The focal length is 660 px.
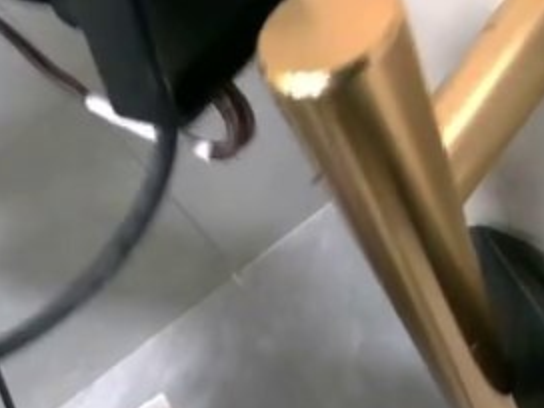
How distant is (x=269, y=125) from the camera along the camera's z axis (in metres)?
0.76

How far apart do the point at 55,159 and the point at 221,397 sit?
1.193 feet

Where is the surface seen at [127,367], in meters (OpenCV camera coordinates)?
(-0.204, 0.229, 0.887)

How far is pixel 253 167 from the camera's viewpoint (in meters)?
0.79

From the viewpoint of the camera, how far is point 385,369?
2.454 ft

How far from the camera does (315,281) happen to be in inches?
32.93

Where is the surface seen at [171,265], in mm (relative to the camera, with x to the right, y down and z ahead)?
(-130, 78, 824)

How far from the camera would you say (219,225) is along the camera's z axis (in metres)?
0.82

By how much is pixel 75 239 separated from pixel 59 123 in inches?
6.26

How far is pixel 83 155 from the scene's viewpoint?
672mm

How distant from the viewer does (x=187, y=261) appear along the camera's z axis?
83.0cm

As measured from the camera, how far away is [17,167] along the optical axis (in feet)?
2.13

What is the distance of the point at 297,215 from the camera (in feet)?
2.83

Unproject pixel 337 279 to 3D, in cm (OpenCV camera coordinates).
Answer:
(7.7, 9.4, 82.7)
